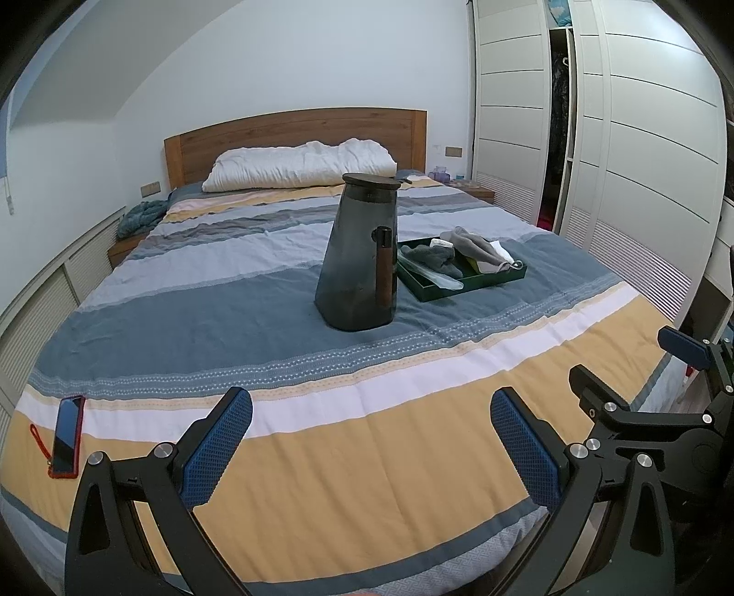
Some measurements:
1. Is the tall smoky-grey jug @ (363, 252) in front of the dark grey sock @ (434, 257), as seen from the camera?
Yes
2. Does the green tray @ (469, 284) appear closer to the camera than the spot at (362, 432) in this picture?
No
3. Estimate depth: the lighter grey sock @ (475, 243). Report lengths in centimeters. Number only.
56.7
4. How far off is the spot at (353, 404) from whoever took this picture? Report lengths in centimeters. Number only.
33.1
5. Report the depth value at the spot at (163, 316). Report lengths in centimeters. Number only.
46.4
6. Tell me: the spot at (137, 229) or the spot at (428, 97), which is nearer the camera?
spot at (137, 229)
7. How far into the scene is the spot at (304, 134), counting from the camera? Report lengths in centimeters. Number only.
152.1
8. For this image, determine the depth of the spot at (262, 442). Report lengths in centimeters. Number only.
28.2
